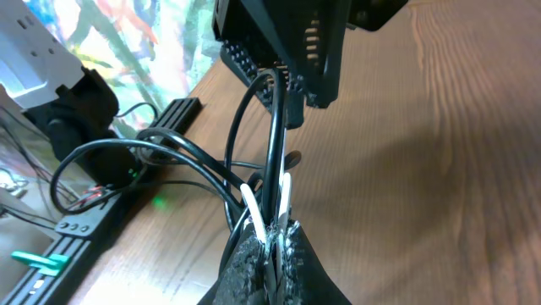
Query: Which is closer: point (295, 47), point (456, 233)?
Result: Point (295, 47).
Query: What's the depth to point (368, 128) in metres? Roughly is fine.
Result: 0.37 m.
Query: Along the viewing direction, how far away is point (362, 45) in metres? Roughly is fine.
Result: 0.55 m.
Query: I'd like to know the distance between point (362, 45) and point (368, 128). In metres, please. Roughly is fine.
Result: 0.26 m.
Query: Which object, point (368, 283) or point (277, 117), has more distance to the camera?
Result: Point (368, 283).
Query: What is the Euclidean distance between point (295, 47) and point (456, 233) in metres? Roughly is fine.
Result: 0.23 m.
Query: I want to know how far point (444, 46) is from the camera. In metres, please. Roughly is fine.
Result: 0.47 m.
